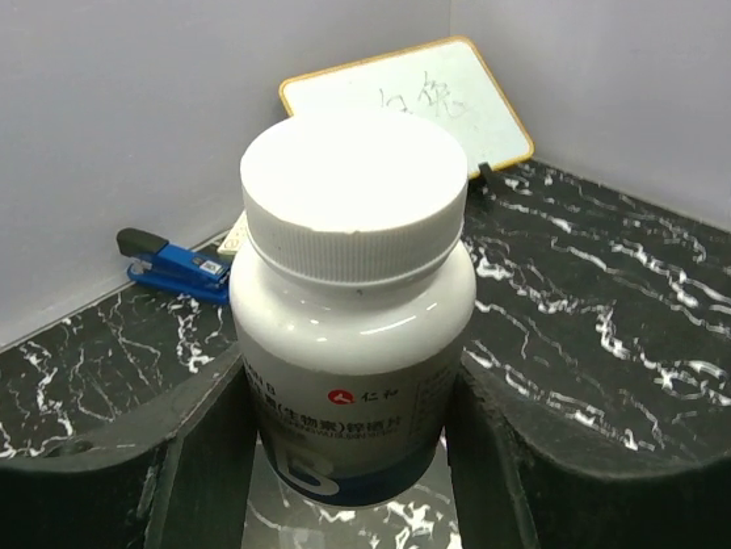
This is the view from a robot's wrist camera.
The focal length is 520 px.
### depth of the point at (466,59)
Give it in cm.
74 cm

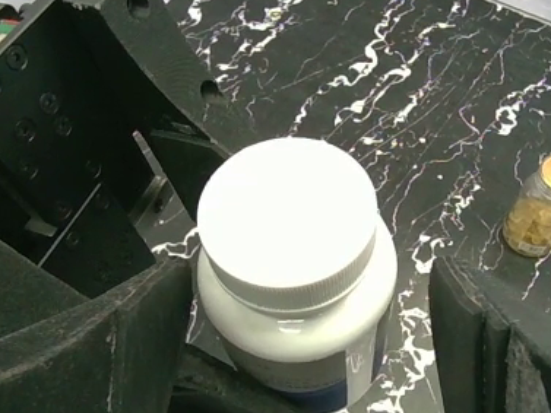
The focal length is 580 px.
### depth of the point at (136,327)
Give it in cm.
11 cm

